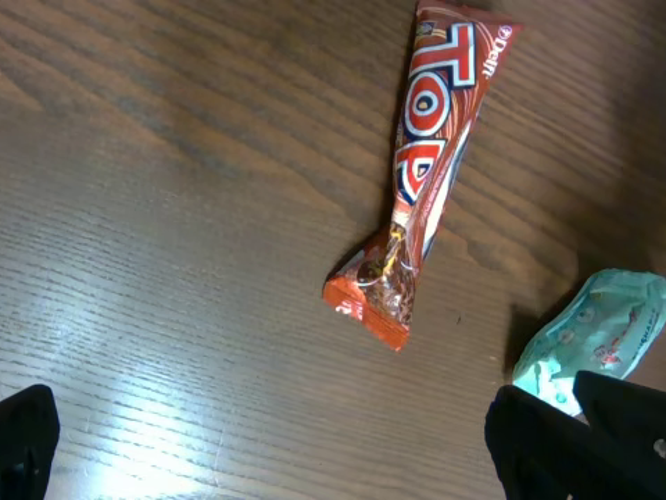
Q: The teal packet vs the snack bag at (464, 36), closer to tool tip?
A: The snack bag
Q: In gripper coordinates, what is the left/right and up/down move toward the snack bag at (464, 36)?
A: Right: 9.3 cm; up: 7.0 cm
